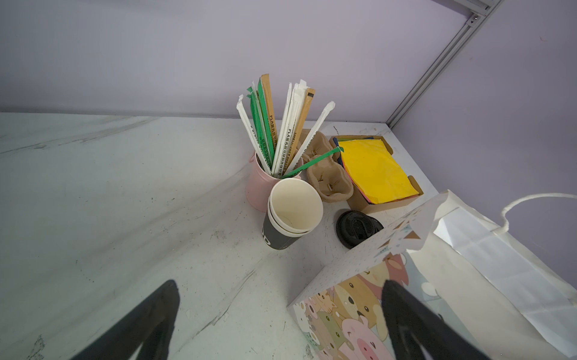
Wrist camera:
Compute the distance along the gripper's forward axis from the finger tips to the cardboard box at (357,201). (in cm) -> 34.8 cm.
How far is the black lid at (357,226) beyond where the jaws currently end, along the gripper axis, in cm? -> 29.2 cm.
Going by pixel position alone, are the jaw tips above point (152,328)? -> Yes.
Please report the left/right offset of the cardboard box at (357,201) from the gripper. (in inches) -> Right 7.0 in.
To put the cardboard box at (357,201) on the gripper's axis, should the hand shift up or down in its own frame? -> Down.
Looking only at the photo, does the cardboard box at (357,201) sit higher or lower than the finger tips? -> Higher.
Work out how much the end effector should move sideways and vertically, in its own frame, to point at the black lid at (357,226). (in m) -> Right 0.164 m and down 0.207 m.
